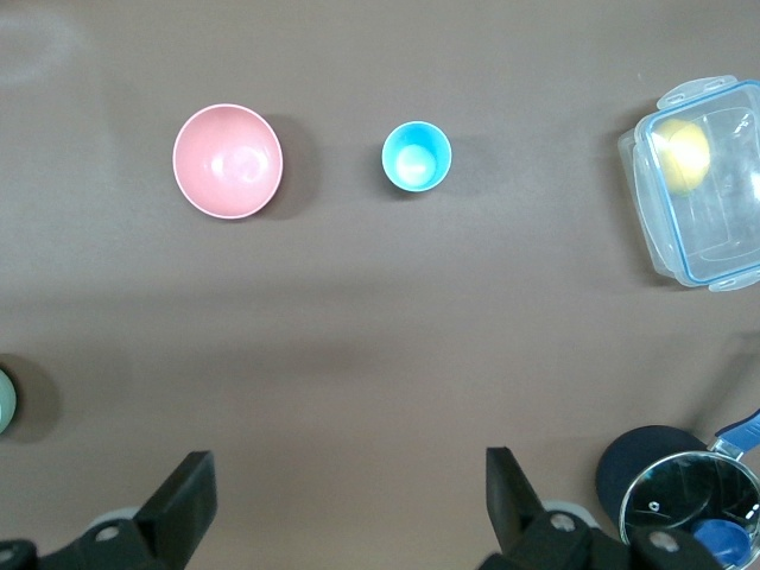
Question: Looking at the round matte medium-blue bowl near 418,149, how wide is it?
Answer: 0.08 meters

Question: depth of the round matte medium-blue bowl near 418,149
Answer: 0.57 meters

